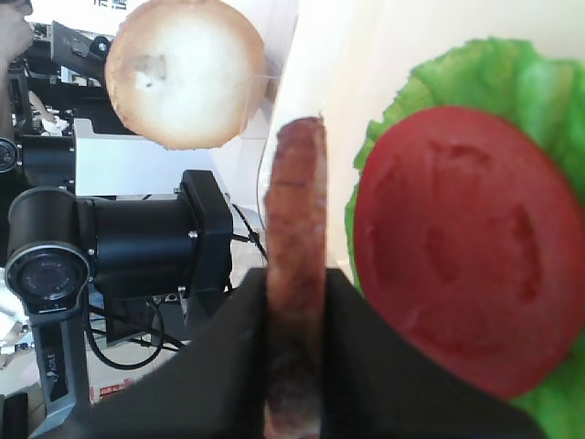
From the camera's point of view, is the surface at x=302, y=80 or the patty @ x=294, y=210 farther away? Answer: the surface at x=302, y=80
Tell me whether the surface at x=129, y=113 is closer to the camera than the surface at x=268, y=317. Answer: no
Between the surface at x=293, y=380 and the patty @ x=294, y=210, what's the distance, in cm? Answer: 3.6 cm
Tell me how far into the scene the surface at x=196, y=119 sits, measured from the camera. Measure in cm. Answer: 28.3 cm
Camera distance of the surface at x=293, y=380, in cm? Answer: 9.6 cm
